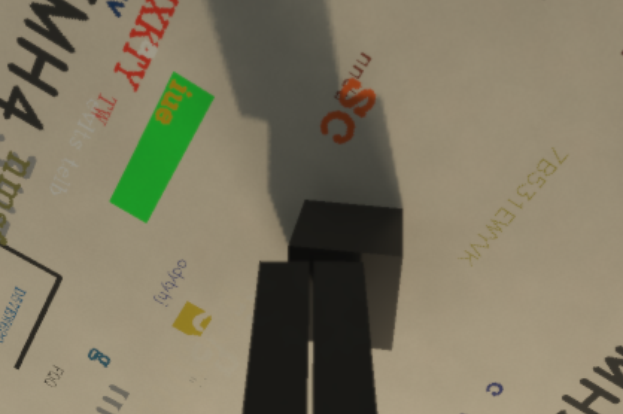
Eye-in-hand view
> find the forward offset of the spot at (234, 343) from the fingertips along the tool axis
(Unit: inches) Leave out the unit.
1
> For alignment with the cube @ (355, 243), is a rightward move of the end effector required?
Yes
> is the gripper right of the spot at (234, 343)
Yes
